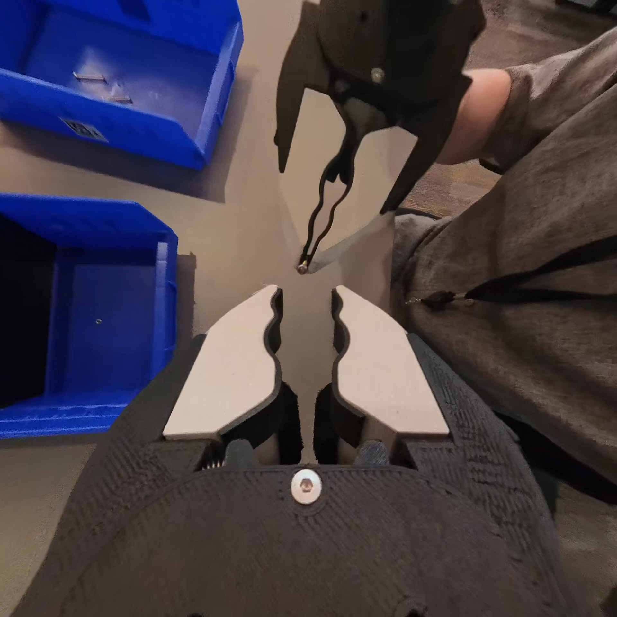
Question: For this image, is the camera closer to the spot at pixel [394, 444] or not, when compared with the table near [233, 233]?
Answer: Yep.

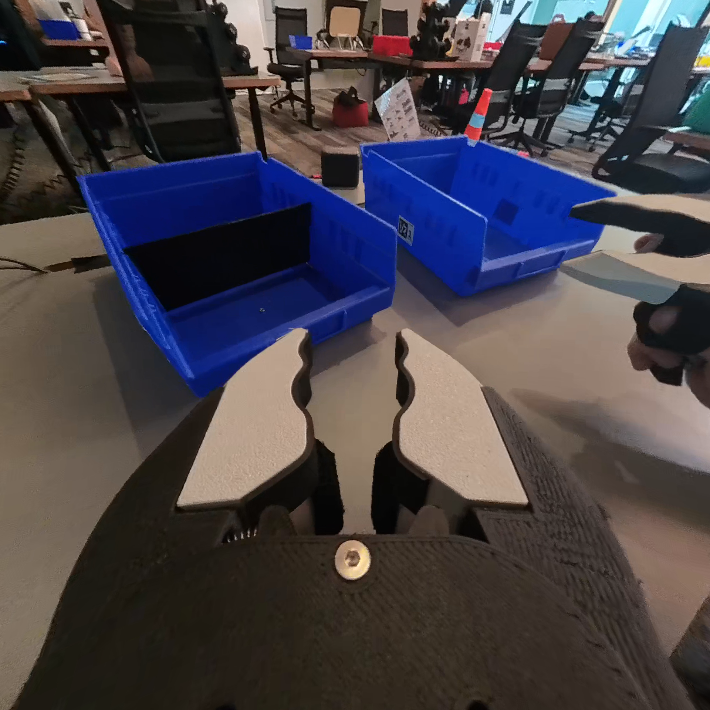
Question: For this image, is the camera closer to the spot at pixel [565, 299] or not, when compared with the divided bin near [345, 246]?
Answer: Nope.

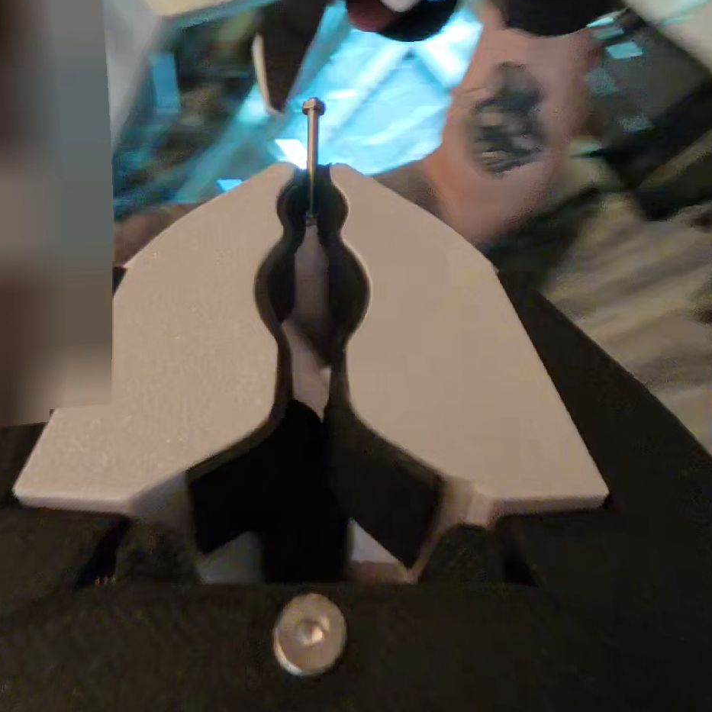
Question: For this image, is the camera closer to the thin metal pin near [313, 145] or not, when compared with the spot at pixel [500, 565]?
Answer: Nope.

